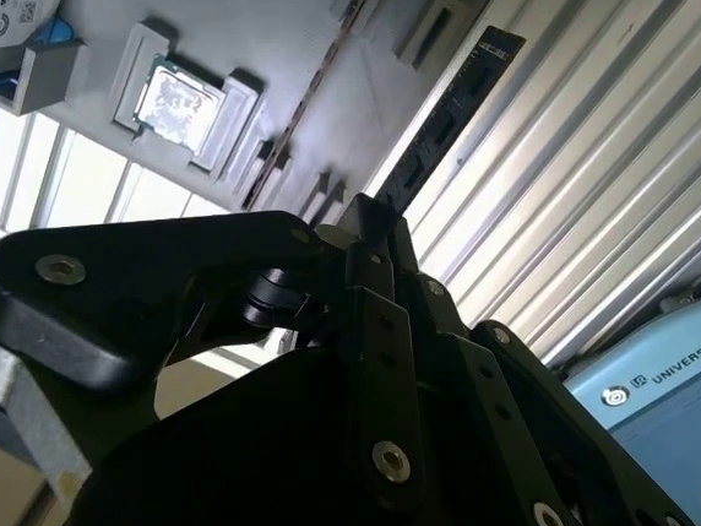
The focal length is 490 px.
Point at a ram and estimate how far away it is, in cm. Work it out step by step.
Position in the image: (451, 109)
Edges: (388, 202), (507, 32)
Apparent size = sqrt((507 - 388)**2 + (202 - 32)**2) = 208 px
Actual size ~ 5.9 cm
Depth = focal length * actual size / apparent size = 490 * 5.9 / 208 = 13.9 cm
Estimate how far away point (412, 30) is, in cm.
23.6
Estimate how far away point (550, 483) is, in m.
0.069
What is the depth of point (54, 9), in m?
0.221
